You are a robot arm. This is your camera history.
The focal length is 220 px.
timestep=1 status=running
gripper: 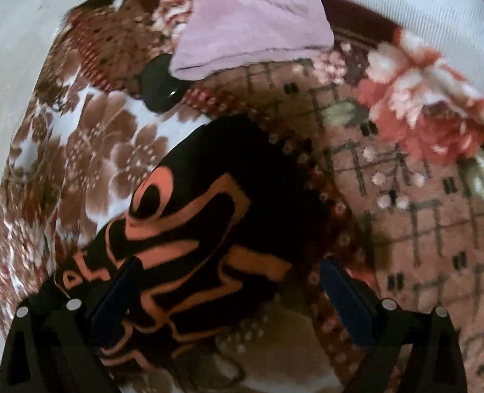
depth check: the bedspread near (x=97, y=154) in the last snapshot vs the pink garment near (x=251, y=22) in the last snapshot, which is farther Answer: bedspread
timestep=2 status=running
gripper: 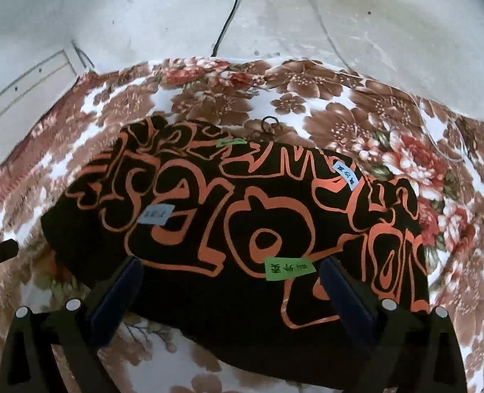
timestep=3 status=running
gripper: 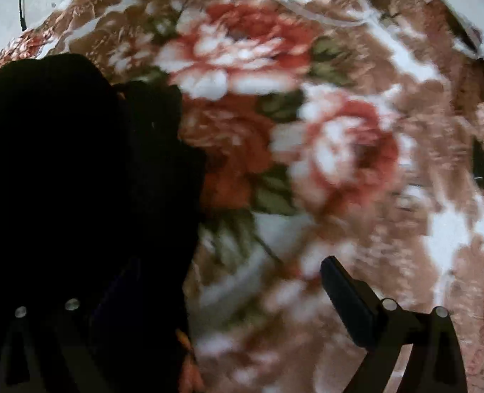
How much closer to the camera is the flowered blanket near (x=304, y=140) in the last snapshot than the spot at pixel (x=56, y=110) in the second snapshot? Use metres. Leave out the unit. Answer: 0.416
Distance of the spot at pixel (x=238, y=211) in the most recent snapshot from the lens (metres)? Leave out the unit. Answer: 0.157
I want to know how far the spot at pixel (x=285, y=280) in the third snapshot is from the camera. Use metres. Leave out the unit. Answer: 0.142
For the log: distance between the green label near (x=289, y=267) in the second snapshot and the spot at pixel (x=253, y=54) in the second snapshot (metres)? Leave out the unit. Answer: 0.614
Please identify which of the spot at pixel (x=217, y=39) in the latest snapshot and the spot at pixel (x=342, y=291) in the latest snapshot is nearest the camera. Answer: spot at pixel (x=342, y=291) in the latest snapshot
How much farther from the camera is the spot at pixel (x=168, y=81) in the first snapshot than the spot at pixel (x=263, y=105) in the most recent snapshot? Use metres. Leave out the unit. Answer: 0.036
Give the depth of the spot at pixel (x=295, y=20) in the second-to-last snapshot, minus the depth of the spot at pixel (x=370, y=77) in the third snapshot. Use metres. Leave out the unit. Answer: 0.236
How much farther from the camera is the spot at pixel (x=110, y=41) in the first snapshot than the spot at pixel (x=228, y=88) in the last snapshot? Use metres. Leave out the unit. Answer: 0.067
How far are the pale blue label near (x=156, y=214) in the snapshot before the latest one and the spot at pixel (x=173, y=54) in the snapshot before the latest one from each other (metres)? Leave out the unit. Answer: 0.676
